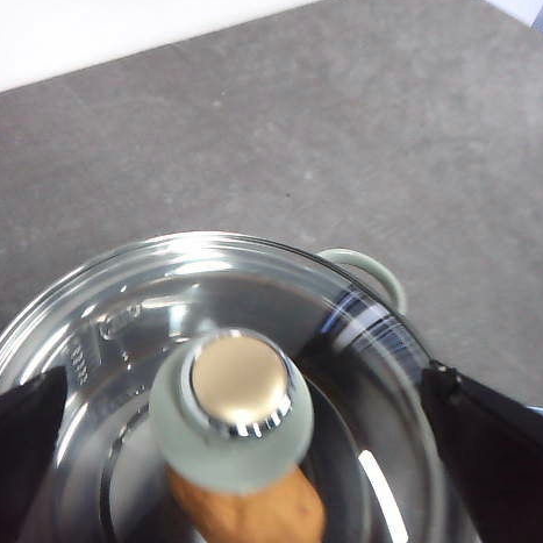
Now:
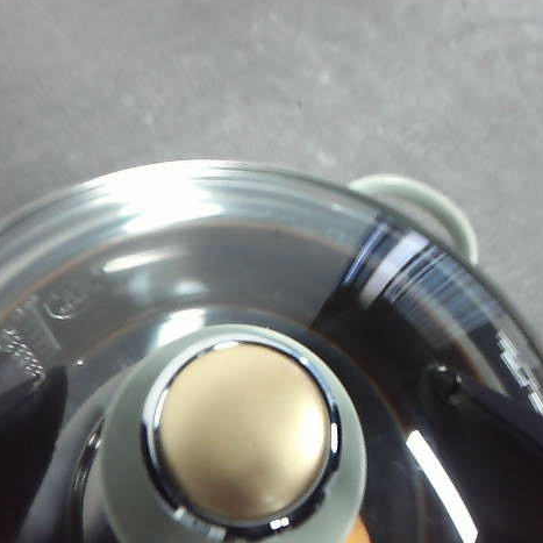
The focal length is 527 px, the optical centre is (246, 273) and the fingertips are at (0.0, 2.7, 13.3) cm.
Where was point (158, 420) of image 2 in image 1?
[192, 371]
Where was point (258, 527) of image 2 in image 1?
[247, 431]
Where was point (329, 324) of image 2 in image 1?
[307, 362]
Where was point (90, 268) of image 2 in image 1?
[132, 302]
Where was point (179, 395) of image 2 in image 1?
[204, 359]
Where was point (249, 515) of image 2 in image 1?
[240, 420]
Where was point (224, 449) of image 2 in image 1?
[229, 388]
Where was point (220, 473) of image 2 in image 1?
[226, 400]
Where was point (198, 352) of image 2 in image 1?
[215, 338]
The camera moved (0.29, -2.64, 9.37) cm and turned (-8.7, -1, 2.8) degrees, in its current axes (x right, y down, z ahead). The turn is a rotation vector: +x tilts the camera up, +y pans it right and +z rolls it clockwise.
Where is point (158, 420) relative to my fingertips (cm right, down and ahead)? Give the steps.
Match in image 1: (192, 371)
Lens distortion: small
Without the rotation = (192, 371) rotated by (8.7, 1, -2.8) degrees = (205, 292)
Parallax in y = 292 - 420 = -128 px
Pixels from centre = 292 - 273 = 19 px
Depth = (focal length * move down - pixels from centre * move ahead) / parallax = (527 * (-2.64) - 19 * 9.37) / (-128) = (-1391.28 - 178.03) / (-128) = -1569.31 / (-128) = 12.3 cm
Right of the camera = (x - centre x) * depth / focal length = (158 - 246) * 12.3 / 527 = -2.1 cm
Down from the camera = (y - centre y) * depth / focal length = (420 - 273) * 12.3 / 527 = 3.4 cm
From the fingertips = (right, down, depth) - fingertips = (-2.1, 3.4, 12.3) - (0.0, 2.7, 13.3) = (-2.1, 0.7, -1.0) cm
Is that point where the fingertips would close? maybe
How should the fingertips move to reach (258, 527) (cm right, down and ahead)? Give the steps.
Match in image 1: (247, 431)
Lens distortion: small
Without the rotation = (247, 431) rotated by (8.7, 1, -2.8) degrees = (262, 347)
Parallax in y = 347 - 527 = -180 px
Pixels from centre = 347 - 273 = 74 px
Depth = (focal length * move down - pixels from centre * move ahead) / parallax = (527 * (-2.64) - 74 * 9.37) / (-180) = (-1391.28 - 693.38) / (-180) = -2084.66 / (-180) = 11.6 cm
Right of the camera = (x - centre x) * depth / focal length = (258 - 246) * 11.6 / 527 = 0.3 cm
Down from the camera = (y - centre y) * depth / focal length = (527 - 273) * 11.6 / 527 = 5.6 cm
From the fingertips = (right, down, depth) - fingertips = (0.3, 5.6, 11.6) - (0.0, 2.7, 13.3) = (0.3, 2.9, -1.7) cm
Is that point where the fingertips would close? no
